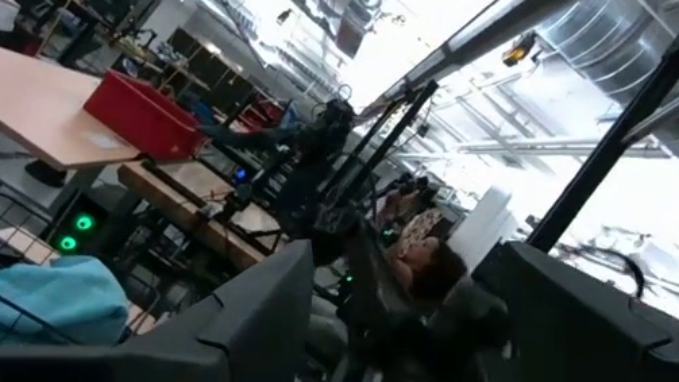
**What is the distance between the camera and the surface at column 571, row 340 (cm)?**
The depth is 7.3 centimetres.

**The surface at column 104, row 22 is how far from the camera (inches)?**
The depth is 201.8 inches.

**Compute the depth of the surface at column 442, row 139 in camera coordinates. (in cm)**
It's about 525.5 centimetres away.

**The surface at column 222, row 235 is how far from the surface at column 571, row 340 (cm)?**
I'd say 177.7 centimetres.

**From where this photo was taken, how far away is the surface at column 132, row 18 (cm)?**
521.4 centimetres, roughly.

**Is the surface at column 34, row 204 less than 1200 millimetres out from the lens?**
no

